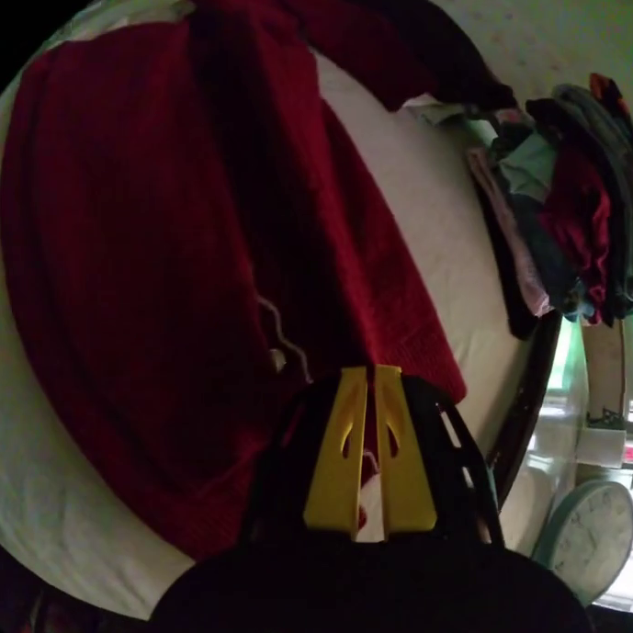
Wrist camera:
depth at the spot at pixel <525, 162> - 24.3 cm.
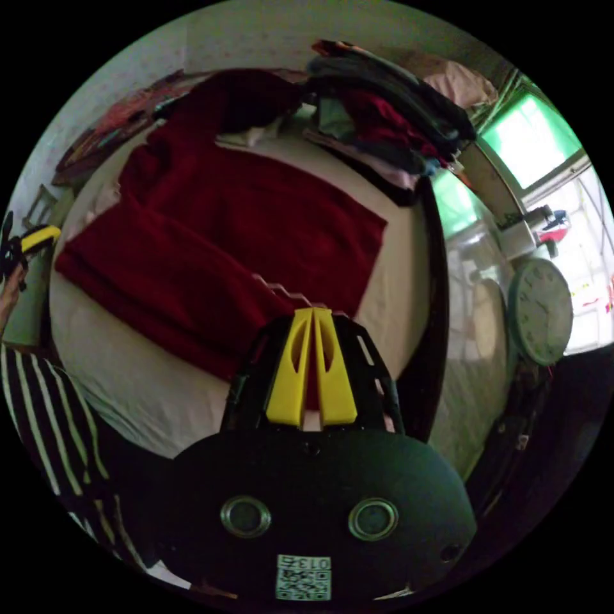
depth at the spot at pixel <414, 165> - 31.1 cm.
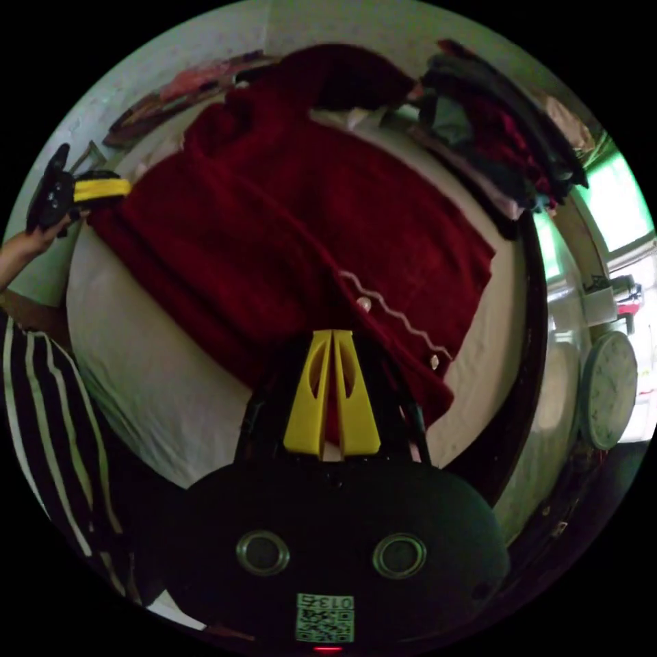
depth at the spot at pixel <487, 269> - 24.7 cm.
